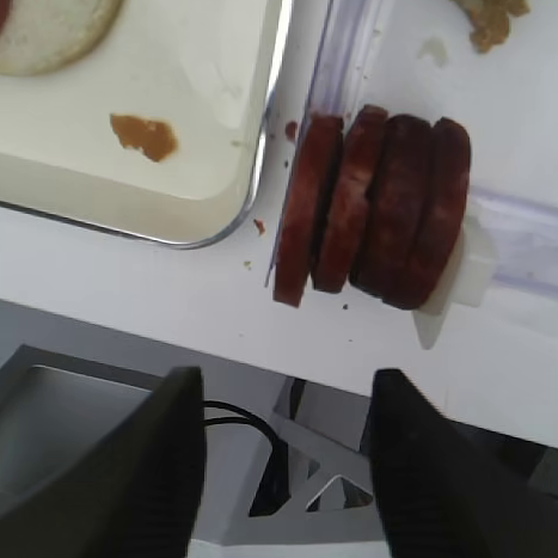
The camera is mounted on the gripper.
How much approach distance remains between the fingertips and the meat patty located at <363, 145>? 6.2 cm
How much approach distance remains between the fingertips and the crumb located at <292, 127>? 11.6 cm
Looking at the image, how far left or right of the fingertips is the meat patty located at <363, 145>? right: 2.1 cm
